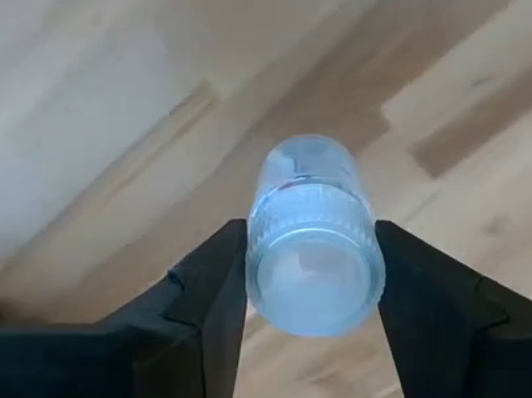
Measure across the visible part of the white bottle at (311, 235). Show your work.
Actual size ≈ 2.8 cm
Edges: (248, 235), (375, 235)
Size in pixels = 375 - 248 = 127 px
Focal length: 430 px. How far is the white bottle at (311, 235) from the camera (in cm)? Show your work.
Depth = focal length × actual size / size in pixels = 430 × 2.8 / 127 = 9.5 cm
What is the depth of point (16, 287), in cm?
20.5
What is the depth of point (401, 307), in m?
0.084
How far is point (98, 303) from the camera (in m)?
0.209
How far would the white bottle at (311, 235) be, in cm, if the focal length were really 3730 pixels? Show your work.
Depth = focal length × actual size / size in pixels = 3730 × 2.8 / 127 = 82.2 cm
